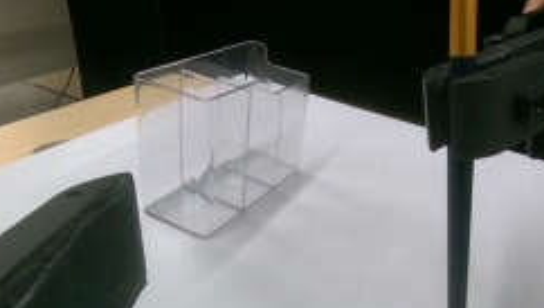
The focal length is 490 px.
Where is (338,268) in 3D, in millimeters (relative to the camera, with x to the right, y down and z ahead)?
(43, 74, 312)

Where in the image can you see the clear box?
(219, 138)

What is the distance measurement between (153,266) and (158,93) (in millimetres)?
105

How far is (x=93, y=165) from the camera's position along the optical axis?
1.326 ft

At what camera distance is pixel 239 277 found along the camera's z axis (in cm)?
30.1

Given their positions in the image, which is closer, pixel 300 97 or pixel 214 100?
pixel 214 100

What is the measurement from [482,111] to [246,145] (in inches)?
8.78

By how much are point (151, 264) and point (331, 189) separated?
15.6 centimetres

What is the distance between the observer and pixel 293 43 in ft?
3.63

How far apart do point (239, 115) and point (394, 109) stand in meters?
0.71

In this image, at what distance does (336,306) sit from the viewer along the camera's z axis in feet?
0.92

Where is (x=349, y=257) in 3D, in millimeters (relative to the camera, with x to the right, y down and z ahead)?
(52, 69, 321)

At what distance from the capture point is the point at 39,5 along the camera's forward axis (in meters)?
1.63

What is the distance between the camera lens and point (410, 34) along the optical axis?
89.7cm

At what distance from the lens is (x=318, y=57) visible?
3.500 feet

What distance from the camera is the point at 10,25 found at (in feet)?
5.17

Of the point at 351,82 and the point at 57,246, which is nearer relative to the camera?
the point at 57,246

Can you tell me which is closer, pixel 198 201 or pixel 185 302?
pixel 185 302
